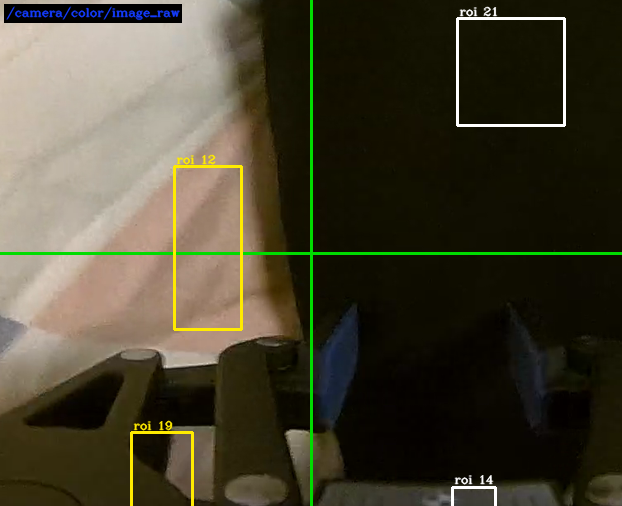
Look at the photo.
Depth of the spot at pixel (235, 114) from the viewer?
18.4 centimetres.
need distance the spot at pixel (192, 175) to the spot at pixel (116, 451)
11.4 centimetres.
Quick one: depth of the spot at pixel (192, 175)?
17.6 centimetres.
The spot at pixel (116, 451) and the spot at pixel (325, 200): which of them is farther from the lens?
The spot at pixel (325, 200).
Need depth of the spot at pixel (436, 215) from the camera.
17.0 centimetres.
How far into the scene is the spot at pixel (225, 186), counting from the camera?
18.2 centimetres.
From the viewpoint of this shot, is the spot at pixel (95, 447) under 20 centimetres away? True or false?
True.
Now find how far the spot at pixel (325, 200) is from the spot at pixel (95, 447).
10.7 centimetres.
